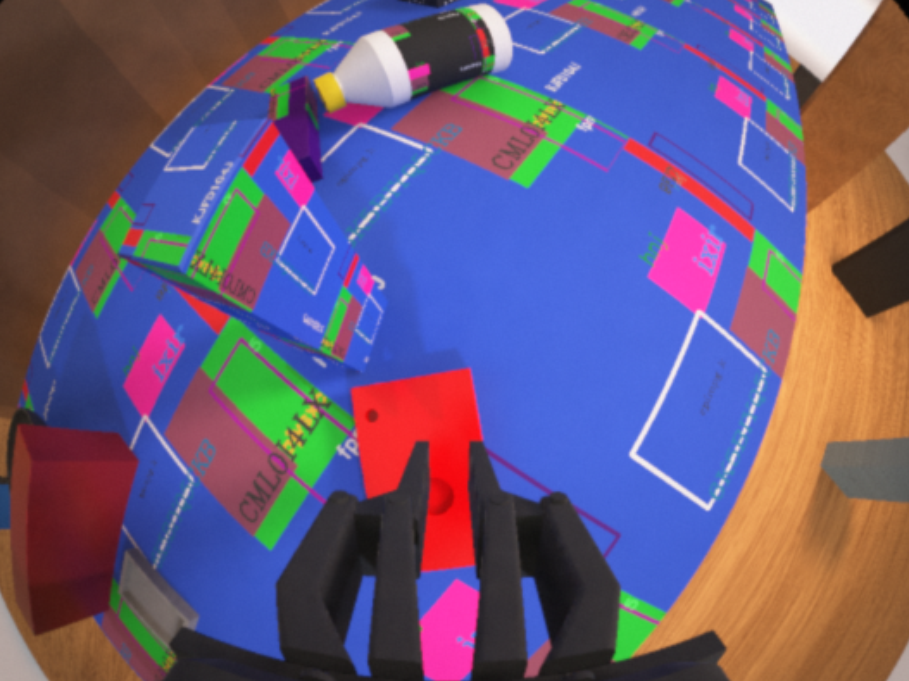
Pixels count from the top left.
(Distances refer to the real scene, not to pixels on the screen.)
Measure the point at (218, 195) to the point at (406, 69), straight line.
Around 0.198 m
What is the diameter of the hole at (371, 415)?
Around 0.007 m
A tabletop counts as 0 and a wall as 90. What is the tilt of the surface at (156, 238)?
Around 0°
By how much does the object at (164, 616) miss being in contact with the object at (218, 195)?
Around 0.210 m
